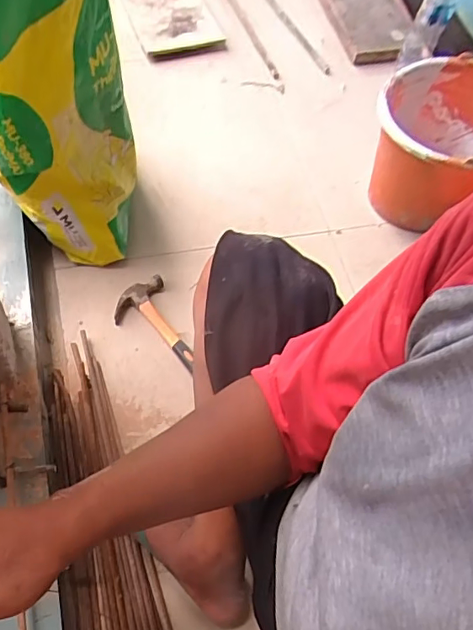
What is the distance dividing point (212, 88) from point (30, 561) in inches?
48.35

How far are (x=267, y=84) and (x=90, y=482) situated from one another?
3.886 feet

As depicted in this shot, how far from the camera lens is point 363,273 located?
3.604 ft

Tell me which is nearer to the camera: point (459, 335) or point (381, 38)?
point (459, 335)

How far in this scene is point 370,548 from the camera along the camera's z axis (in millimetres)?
290

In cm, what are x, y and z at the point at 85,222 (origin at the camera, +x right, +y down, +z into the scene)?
(-27.3, -15.0, 91.1)

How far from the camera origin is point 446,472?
0.250 metres

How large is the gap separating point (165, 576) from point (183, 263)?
0.589 meters

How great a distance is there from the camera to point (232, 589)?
61.8 cm

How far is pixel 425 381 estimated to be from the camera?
274mm

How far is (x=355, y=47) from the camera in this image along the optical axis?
4.575ft

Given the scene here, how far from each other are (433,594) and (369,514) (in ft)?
0.197

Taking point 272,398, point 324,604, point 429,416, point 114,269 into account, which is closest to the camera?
point 429,416

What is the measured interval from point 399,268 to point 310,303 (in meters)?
0.237

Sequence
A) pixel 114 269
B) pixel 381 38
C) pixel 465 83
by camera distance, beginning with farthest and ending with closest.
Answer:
pixel 381 38
pixel 465 83
pixel 114 269

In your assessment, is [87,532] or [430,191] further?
[430,191]

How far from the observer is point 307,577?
1.089 ft

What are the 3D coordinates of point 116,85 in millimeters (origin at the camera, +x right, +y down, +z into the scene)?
(-198, -339, 857)

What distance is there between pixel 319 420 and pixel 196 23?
50.01 inches

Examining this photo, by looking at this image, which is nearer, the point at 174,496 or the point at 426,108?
the point at 174,496

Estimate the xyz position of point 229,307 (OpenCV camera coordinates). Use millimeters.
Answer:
(-13, 1, 588)

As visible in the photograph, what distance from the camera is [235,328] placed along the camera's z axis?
0.585 metres

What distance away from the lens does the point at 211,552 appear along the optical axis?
2.037 feet
